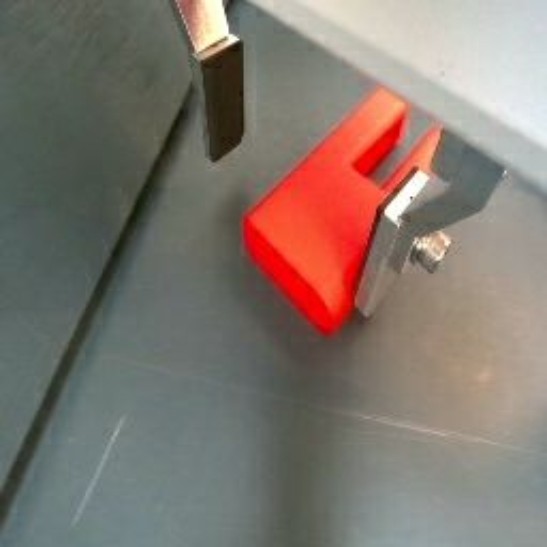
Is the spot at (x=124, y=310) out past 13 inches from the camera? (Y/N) N.
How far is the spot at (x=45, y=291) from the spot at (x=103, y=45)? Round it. 4 inches.
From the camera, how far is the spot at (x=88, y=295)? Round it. 6 inches.
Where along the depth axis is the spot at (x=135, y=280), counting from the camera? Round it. 6 inches.
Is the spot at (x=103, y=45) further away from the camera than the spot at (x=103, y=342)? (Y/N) Y.
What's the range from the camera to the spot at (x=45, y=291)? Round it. 5 inches.
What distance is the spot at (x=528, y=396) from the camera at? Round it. 5 inches.
